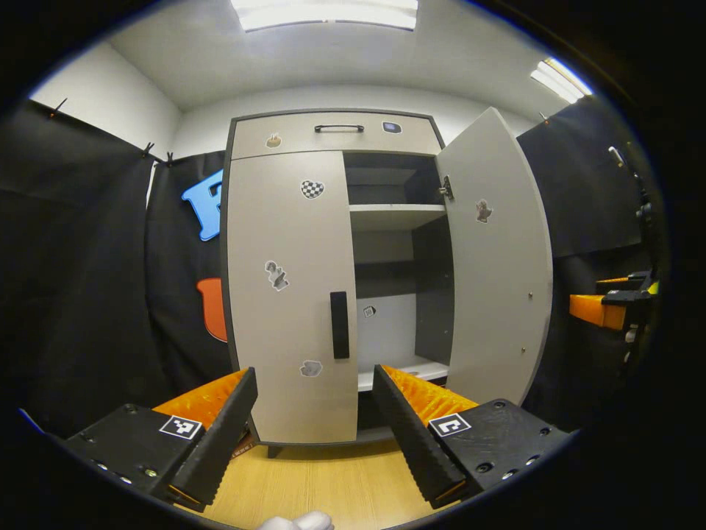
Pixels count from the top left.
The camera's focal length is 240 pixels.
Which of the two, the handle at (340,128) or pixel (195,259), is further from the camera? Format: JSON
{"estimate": "pixel (195,259)"}
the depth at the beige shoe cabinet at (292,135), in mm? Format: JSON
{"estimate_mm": 453}
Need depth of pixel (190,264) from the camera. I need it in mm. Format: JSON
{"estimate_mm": 804}
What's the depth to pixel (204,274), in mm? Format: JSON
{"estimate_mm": 825}
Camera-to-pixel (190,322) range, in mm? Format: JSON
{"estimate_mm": 786}
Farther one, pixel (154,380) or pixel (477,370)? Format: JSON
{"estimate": "pixel (154,380)"}
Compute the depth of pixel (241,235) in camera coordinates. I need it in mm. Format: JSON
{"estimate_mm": 420}
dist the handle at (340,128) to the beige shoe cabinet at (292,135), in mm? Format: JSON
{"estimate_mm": 115}
